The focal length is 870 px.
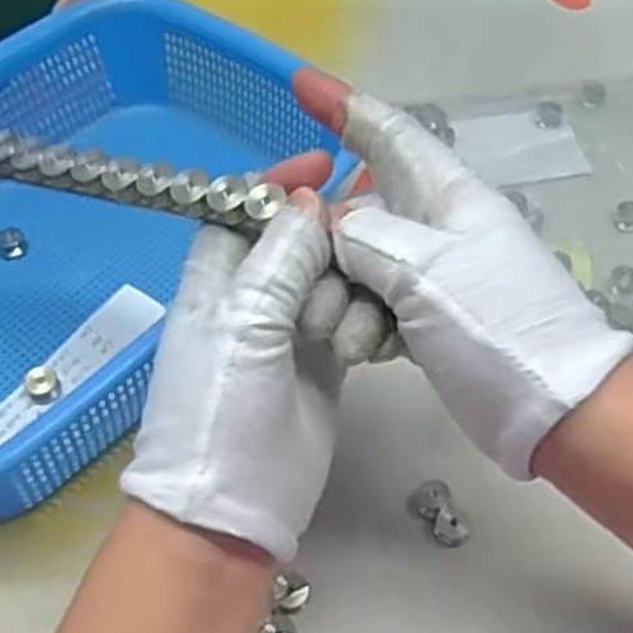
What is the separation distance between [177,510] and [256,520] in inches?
0.93

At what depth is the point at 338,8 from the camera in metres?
0.586

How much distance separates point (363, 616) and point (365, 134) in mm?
194

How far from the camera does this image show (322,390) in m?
0.306

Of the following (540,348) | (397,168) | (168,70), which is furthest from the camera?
(168,70)

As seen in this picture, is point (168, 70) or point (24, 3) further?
point (24, 3)

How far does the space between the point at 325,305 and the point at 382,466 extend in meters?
0.127

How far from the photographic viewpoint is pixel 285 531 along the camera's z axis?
26.8 centimetres

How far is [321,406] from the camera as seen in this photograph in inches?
11.83

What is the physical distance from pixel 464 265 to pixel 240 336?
6.7 centimetres

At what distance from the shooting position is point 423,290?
0.812 ft

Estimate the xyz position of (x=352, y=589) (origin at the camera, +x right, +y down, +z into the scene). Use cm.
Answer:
(1.5, 11.2, 36.2)

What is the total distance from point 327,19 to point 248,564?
422mm

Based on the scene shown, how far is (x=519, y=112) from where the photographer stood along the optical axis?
53.3 cm

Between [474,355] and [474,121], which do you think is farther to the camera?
[474,121]

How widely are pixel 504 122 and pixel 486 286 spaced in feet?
1.023

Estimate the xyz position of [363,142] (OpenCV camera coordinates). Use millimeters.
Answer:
(16, -58, 292)

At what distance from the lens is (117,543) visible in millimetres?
261

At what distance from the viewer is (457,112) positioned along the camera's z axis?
53.4 cm

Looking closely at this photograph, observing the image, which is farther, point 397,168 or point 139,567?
point 397,168

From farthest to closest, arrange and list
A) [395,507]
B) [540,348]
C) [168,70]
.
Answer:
1. [168,70]
2. [395,507]
3. [540,348]

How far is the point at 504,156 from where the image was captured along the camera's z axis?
0.511 meters

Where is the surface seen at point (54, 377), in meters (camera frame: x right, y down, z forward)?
(-0.124, 0.029, 0.413)
